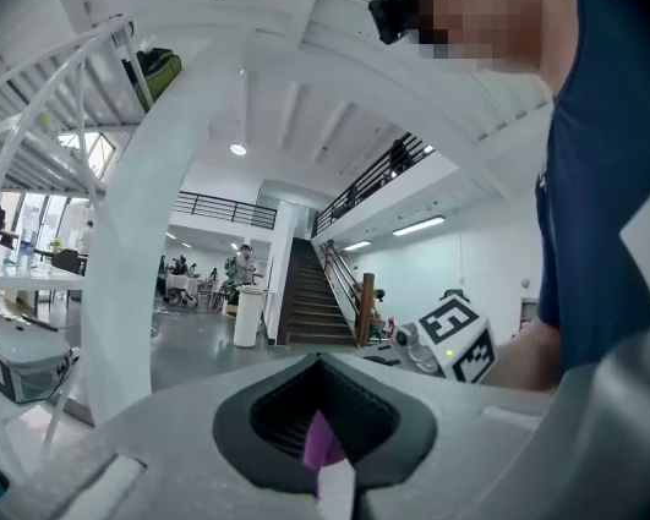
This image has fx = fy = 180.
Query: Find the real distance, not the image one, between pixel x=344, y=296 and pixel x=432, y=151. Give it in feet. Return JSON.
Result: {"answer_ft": 10.6}
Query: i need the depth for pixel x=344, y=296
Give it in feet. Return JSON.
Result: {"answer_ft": 13.3}
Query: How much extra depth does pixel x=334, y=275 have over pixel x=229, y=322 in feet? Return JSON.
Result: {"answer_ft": 4.6}
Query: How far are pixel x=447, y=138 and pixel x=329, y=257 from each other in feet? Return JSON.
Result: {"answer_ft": 13.0}
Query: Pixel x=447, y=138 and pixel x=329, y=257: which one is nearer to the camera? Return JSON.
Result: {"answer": "pixel x=447, y=138"}
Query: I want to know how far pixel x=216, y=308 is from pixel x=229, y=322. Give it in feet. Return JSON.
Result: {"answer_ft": 4.0}
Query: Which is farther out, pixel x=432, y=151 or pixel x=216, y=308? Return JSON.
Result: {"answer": "pixel x=216, y=308"}
